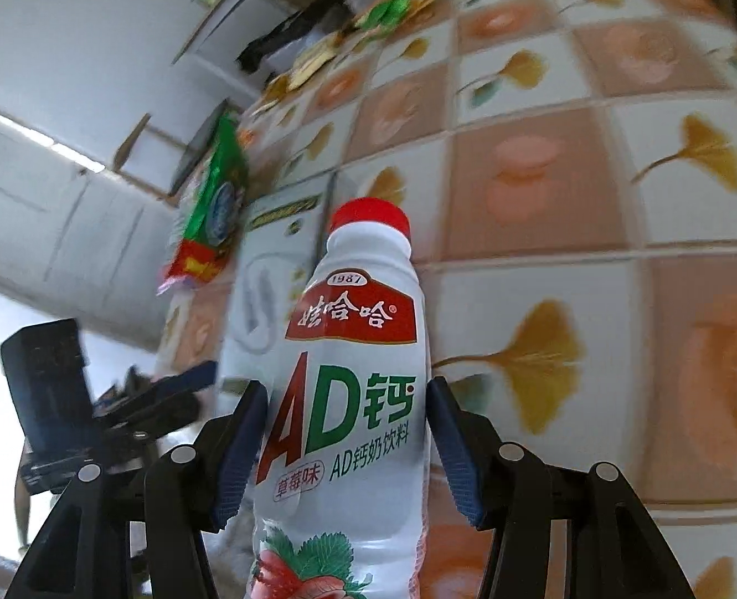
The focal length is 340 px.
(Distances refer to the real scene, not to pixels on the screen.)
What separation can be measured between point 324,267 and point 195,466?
0.285 feet

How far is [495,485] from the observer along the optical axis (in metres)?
0.07

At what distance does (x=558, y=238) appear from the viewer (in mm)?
128

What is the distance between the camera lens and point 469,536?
0.10 metres

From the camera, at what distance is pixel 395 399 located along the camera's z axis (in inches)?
4.00

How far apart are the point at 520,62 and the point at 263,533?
0.28m

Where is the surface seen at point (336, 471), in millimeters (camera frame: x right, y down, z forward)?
(-9, 48, 86)

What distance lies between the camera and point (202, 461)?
72 millimetres

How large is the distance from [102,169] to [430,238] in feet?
6.40

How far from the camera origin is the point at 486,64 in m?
0.19

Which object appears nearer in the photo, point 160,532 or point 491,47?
point 160,532

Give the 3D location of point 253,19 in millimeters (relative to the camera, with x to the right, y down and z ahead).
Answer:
(-549, -1404, 1191)

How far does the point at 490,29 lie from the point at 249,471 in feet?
1.10

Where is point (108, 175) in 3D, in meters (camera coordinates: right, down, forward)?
(-1.392, -0.681, 1.347)

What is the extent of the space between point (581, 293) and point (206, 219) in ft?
0.87

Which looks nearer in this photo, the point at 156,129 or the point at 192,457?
the point at 192,457

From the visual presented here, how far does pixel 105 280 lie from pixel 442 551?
1.95 meters

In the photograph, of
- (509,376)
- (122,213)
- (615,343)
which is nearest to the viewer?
(615,343)

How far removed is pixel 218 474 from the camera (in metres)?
0.07

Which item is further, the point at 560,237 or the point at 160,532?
the point at 560,237

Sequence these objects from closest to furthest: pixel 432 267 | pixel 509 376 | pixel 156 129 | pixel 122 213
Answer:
pixel 509 376 < pixel 432 267 < pixel 156 129 < pixel 122 213

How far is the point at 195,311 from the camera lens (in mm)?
334

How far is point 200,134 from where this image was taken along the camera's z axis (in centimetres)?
121.5
